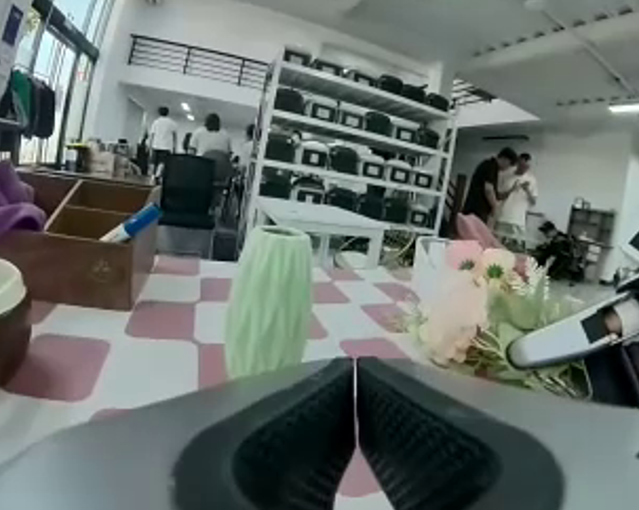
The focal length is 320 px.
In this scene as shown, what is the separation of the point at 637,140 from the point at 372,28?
4.689 meters

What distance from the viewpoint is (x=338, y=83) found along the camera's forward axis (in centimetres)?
261.7

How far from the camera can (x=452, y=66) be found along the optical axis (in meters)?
3.256

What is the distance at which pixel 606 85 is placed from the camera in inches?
107.16

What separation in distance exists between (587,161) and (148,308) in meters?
6.026

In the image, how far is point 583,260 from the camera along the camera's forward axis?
410.2 centimetres

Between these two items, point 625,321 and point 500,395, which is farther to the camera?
point 625,321

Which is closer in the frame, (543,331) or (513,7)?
(543,331)

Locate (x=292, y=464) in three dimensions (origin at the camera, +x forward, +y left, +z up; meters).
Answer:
(0.077, 0.008, -0.054)

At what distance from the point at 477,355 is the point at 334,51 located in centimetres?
452.0

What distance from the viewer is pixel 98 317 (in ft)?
0.933

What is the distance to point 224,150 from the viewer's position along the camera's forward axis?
2.960 metres

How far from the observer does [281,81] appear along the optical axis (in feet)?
8.718

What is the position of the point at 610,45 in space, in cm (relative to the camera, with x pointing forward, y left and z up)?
(196.9, -288.8, 200.5)

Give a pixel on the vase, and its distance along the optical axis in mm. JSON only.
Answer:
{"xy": [270, 300], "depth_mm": 188}

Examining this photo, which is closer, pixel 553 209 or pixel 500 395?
pixel 500 395

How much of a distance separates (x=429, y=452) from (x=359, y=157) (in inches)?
116.97

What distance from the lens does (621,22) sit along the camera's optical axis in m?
1.572
